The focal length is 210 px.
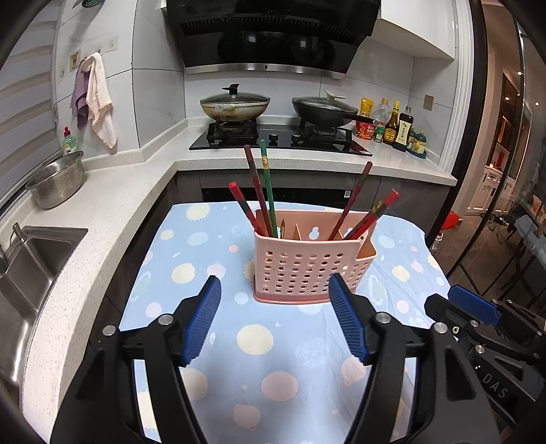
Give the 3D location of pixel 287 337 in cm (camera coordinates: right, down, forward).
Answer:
(2.0, 17.3, 28.1)

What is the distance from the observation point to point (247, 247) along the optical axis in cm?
42.4

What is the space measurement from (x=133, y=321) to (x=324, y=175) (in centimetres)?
72.2

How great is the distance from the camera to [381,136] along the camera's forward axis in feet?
3.401

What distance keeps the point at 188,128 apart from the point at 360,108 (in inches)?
41.07

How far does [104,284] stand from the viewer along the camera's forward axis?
27.3cm

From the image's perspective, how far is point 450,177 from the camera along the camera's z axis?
0.781 m

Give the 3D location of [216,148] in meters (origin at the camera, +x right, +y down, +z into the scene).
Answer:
(-0.218, -0.276, 0.745)

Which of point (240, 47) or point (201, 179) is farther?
point (240, 47)

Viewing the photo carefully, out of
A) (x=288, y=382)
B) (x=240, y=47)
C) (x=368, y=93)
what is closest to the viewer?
(x=288, y=382)

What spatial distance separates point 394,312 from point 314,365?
181mm

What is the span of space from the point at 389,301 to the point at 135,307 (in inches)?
18.05

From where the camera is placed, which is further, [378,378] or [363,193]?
[363,193]

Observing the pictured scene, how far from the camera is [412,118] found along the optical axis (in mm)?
859

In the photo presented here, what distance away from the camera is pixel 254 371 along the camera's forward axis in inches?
9.23

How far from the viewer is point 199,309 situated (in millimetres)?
86

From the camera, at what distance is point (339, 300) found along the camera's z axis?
0.097 m
